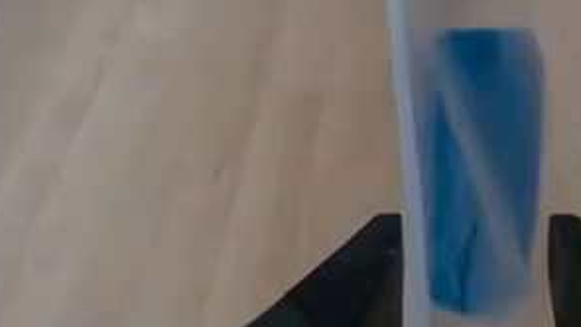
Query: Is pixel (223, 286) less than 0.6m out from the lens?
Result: yes
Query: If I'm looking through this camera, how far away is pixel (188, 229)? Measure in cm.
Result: 38cm
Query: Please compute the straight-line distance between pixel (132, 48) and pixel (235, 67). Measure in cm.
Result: 9cm
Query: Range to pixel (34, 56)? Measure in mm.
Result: 523mm
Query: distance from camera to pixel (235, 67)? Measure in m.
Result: 0.44m
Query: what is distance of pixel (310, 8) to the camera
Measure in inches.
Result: 18in
